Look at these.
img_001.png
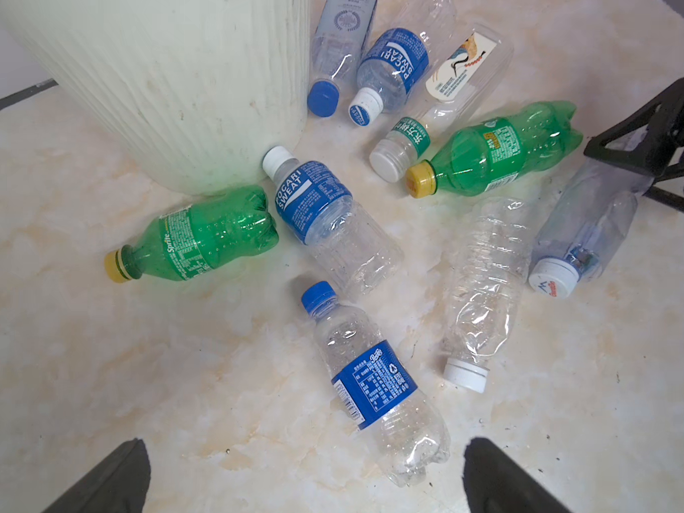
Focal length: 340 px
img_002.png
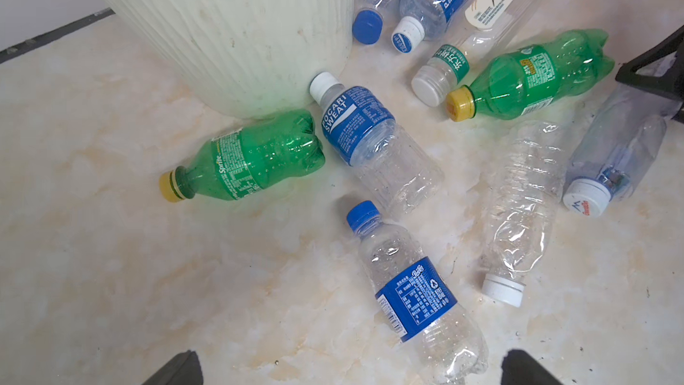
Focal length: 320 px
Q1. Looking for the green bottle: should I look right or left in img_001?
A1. right

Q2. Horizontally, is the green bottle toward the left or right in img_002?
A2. right

